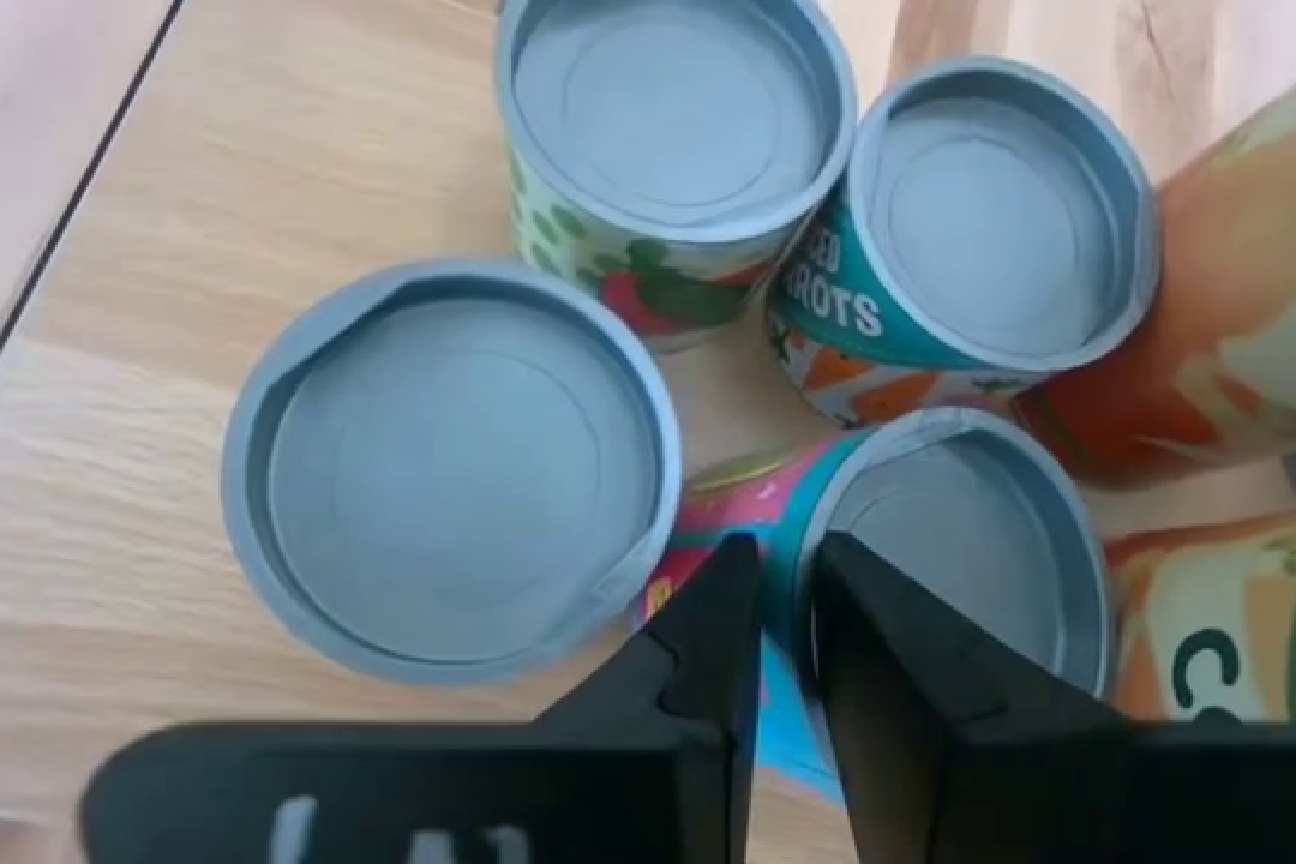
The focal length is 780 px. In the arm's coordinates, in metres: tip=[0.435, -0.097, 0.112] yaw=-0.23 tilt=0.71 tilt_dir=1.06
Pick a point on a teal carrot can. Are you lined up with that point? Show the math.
Teal carrot can: pixel (997, 222)
Where the gripper would land, going straight down: (706, 607)
Error right in the image ≈ 0.044 m
Error up in the image ≈ 0.068 m
Image right, in the arm's axes = (cos(yaw), sin(yaw)) = (cos(-0.23), sin(-0.23)) = (0.974, -0.228)
Image up, in the arm's axes = (-sin(yaw), cos(yaw)) = (0.228, 0.974)
Move = error right * image right + error up * image up = 0.044 * (0.974, -0.228) + 0.068 * (0.228, 0.974) = (0.058, 0.056) m
New position = tip + move = (0.435, -0.097) + (0.058, 0.056) = (0.493, -0.041) m
Length of the move = sqrt(0.058^2 + 0.056^2) = 0.081 m
Lined up (within 0.02 m)? 0.081 >= 0.02, so no
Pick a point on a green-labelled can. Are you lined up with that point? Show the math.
Green-labelled can: pixel (668, 116)
Where the gripper would land, going straight down: (706, 607)
Error right in the image ≈ -0.020 m
Error up in the image ≈ 0.080 m
Image right, in the arm's axes = (cos(yaw), sin(yaw)) = (cos(-0.23), sin(-0.23)) = (0.974, -0.228)
Image up, in the arm's axes = (-sin(yaw), cos(yaw)) = (0.228, 0.974)
Move = error right * image right + error up * image up = -0.020 * (0.974, -0.228) + 0.080 * (0.228, 0.974) = (-0.001, 0.082) m
New position = tip + move = (0.435, -0.097) + (-0.001, 0.082) = (0.434, -0.015) m
Length of the move = sqrt((-0.001)^2 + 0.082^2) = 0.082 m
Lined up (within 0.02 m)? 0.082 >= 0.02, so no
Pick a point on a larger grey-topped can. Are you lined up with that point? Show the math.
Larger grey-topped can: pixel (450, 488)
Where the gripper would land, going straight down: (706, 607)
Error right in the image ≈ -0.050 m
Error up in the image ≈ 0.012 m
Image right, in the arm's axes = (cos(yaw), sin(yaw)) = (cos(-0.23), sin(-0.23)) = (0.974, -0.228)
Image up, in the arm's axes = (-sin(yaw), cos(yaw)) = (0.228, 0.974)
Move = error right * image right + error up * image up = -0.050 * (0.974, -0.228) + 0.012 * (0.228, 0.974) = (-0.046, 0.023) m
New position = tip + move = (0.435, -0.097) + (-0.046, 0.023) = (0.389, -0.074) m
Length of the move = sqrt((-0.046)^2 + 0.023^2) = 0.051 m
Lined up (within 0.02 m)? 0.051 >= 0.02, so no
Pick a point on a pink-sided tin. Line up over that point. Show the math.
Pink-sided tin: pixel (956, 565)
Where the gripper would land, going straight down: (706, 607)
Error right in the image ≈ 0.028 m
Error up in the image ≈ 0.002 m
Image right, in the arm's axes = (cos(yaw), sin(yaw)) = (cos(-0.23), sin(-0.23)) = (0.974, -0.228)
Image up, in the arm's axes = (-sin(yaw), cos(yaw)) = (0.228, 0.974)
Move = error right * image right + error up * image up = 0.028 * (0.974, -0.228) + 0.002 * (0.228, 0.974) = (0.028, -0.004) m
New position = tip + move = (0.435, -0.097) + (0.028, -0.004) = (0.463, -0.101) m
Length of the move = sqrt(0.028^2 + (-0.004)^2) = 0.028 m
Lined up to begin with (within 0.02 m)? 0.028 >= 0.02, so no
